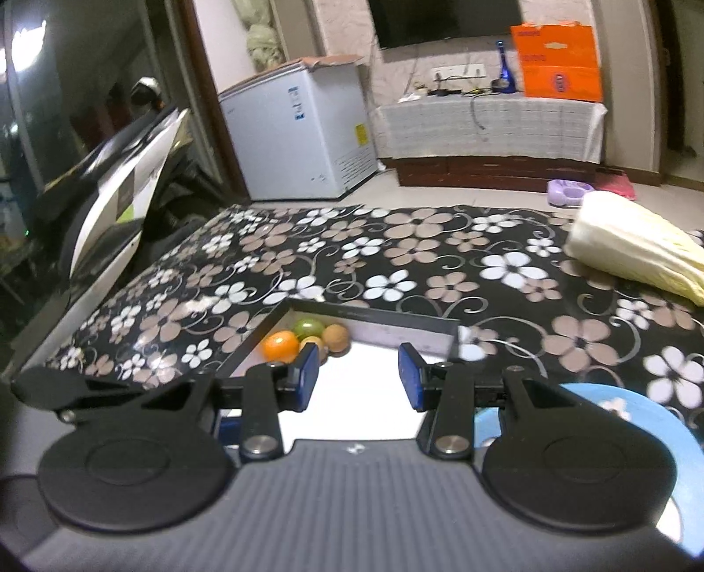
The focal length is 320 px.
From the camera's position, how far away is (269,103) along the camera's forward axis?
67.78 inches

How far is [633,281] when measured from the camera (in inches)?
10.36

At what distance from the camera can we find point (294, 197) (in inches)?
82.12

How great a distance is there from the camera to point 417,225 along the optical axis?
0.479 m

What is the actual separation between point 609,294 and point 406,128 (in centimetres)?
161.1

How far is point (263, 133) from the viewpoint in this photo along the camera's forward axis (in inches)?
74.33

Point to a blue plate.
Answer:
(650, 422)

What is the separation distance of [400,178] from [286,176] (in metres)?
0.724

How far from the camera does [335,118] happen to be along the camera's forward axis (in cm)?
178.7

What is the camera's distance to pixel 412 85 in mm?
1861

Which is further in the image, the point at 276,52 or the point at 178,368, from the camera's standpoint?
the point at 276,52

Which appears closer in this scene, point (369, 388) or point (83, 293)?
point (369, 388)

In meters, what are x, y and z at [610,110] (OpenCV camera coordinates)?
(1.438, -0.909, 1.267)

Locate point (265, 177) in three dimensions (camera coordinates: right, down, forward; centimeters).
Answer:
(-63.1, -63.8, 211.3)

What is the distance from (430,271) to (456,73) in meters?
1.851

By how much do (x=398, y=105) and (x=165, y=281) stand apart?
59.84 inches

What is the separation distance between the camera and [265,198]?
7.279 feet

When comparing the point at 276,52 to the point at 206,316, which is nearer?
the point at 206,316
